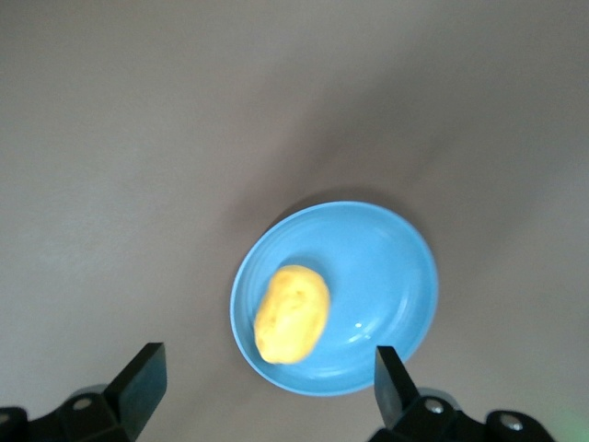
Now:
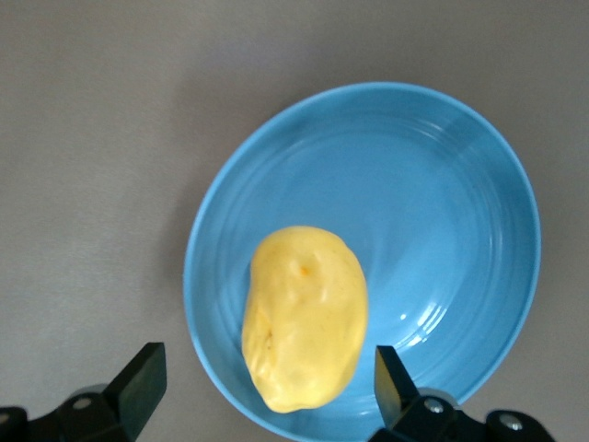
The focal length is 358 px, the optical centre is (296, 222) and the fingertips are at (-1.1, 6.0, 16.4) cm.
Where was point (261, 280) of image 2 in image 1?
[275, 291]
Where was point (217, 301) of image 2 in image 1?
[245, 293]
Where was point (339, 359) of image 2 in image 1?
[305, 340]
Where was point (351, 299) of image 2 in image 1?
[319, 311]
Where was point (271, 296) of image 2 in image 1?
[279, 301]
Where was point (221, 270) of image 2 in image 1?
[253, 274]
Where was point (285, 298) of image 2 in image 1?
[286, 304]
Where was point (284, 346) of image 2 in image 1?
[280, 327]
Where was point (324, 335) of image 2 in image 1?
[301, 327]
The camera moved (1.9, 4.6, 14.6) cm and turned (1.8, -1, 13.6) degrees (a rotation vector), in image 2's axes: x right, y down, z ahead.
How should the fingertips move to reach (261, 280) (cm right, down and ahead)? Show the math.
Same point in image 1: (275, 291)
Lens distortion: small
With the camera's turn undone = (275, 291) rotated by (-1.8, 1, -13.6) degrees = (299, 305)
Shift in x = 299 - 261 = 38 px
Pixels from centre = 299 - 296 = 3 px
Depth = (focal length * move right - pixels from centre * move ahead) / shift = (358 * 1.9 - 3 * 14.6) / 38 = (680.2 - 43.8) / 38 = 636.4 / 38 = 16.7 cm
Right of the camera = (x - centre x) * depth / focal length = (261 - 296) * 16.7 / 358 = -1.6 cm
Down from the camera = (y - centre y) * depth / focal length = (280 - 222) * 16.7 / 358 = 2.7 cm
Offset = (right, down, depth) - fingertips = (-1.6, 2.7, 16.7) - (-1.1, 6.0, 16.4) = (-0.5, -3.3, 0.3) cm
Between the fingers? no
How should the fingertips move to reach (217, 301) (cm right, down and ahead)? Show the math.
Same point in image 1: (245, 293)
Lens distortion: small
With the camera's turn undone = (245, 293) rotated by (-1.8, 1, -13.6) degrees = (270, 314)
Shift in x = 270 - 217 = 53 px
Pixels from centre = 270 - 296 = -26 px
Depth = (focal length * move right - pixels from centre * move ahead) / shift = (358 * 1.9 - (-26) * 14.6) / 53 = (680.2 - (-379.6)) / 53 = 1059.8 / 53 = 20.0 cm
Right of the camera = (x - centre x) * depth / focal length = (217 - 296) * 20.0 / 358 = -4.4 cm
Down from the camera = (y - centre y) * depth / focal length = (301 - 222) * 20.0 / 358 = 4.4 cm
Offset = (right, down, depth) - fingertips = (-4.4, 4.4, 20.0) - (-1.1, 6.0, 16.4) = (-3.3, -1.6, 3.6) cm
Between the fingers? no
